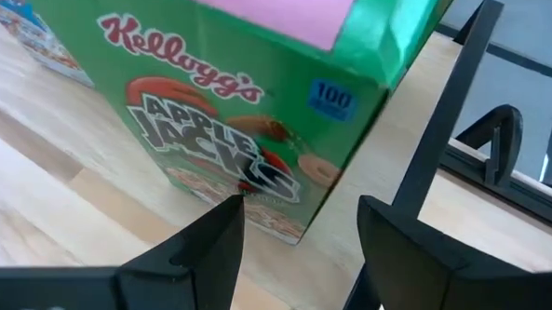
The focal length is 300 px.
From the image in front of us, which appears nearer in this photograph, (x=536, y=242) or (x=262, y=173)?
(x=262, y=173)

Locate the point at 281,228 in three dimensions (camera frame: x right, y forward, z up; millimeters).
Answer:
(2, 126, -31)

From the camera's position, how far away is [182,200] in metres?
0.15

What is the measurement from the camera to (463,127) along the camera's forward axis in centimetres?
135.2

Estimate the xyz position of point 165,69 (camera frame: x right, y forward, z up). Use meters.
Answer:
(-0.022, 0.061, 0.017)

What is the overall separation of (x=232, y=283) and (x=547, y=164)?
1671 mm

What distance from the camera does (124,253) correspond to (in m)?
0.28

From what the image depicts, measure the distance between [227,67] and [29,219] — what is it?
341 millimetres

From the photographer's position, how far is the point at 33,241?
28.0 centimetres

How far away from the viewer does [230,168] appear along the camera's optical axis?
9.2cm

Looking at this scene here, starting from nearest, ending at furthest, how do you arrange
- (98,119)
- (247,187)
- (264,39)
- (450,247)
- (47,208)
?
(264,39) < (450,247) < (247,187) < (98,119) < (47,208)

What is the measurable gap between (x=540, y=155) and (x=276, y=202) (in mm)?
1656

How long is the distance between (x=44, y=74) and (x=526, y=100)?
1828 millimetres

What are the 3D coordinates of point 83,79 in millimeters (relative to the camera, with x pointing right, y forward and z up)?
(-111, 172, 43)

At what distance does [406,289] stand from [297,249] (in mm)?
73

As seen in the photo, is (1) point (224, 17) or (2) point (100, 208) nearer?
(1) point (224, 17)

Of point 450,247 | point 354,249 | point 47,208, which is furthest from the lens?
point 47,208

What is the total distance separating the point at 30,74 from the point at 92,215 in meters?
0.16

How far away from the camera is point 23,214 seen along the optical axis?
0.951 feet

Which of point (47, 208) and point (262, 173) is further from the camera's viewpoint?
point (47, 208)

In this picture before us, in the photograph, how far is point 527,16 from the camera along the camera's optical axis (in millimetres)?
1653

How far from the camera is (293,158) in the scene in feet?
0.22

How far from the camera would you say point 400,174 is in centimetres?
16.3
